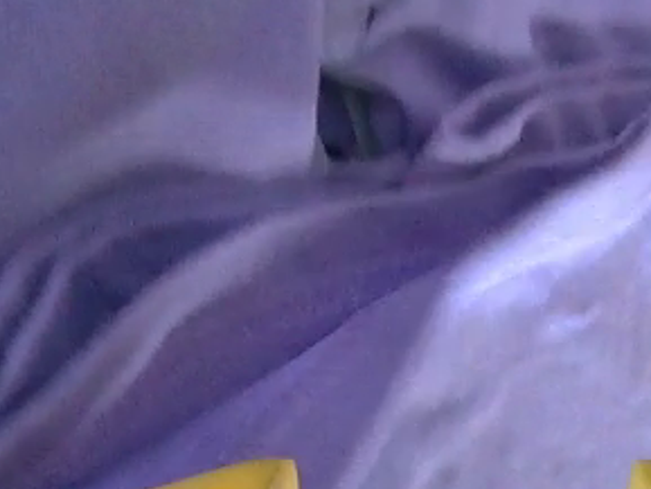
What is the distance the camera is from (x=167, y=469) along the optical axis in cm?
12.9

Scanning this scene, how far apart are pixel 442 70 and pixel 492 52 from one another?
10 mm

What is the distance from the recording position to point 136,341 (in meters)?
0.123

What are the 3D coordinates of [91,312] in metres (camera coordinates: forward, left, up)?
(0.124, 0.031, -0.009)

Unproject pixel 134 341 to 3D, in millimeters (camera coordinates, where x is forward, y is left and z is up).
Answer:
(123, 25, -13)

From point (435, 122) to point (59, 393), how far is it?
0.069m

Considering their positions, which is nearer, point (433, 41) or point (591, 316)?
point (433, 41)

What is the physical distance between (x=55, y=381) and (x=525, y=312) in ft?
0.277

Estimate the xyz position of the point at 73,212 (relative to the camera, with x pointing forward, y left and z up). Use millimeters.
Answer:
(123, 33, 4)

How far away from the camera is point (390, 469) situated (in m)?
0.156

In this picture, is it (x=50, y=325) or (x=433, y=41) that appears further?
(x=433, y=41)

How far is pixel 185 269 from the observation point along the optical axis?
0.124 meters

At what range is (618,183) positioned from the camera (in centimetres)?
16.0

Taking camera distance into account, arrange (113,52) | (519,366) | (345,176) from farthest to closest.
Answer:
1. (519,366)
2. (345,176)
3. (113,52)

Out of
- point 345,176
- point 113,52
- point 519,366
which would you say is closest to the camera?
point 113,52

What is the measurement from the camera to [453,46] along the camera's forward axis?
14.4 centimetres

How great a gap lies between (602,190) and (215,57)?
77mm

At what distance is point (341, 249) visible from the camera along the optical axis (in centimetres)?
13.9

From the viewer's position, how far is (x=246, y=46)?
124 mm

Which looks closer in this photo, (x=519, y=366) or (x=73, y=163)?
(x=73, y=163)

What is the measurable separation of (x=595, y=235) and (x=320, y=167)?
0.060 metres

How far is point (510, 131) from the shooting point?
0.149 meters

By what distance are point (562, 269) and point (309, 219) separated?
58mm
